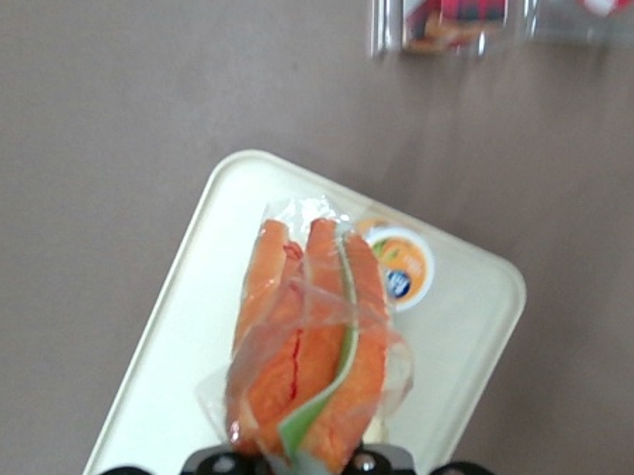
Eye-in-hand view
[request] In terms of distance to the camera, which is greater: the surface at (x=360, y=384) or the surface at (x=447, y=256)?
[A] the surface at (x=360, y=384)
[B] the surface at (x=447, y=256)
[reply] B
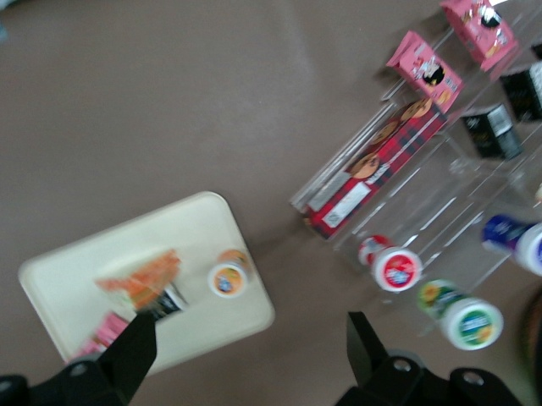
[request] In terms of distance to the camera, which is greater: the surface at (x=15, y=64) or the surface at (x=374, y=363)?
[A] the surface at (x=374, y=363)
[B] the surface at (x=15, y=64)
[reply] B
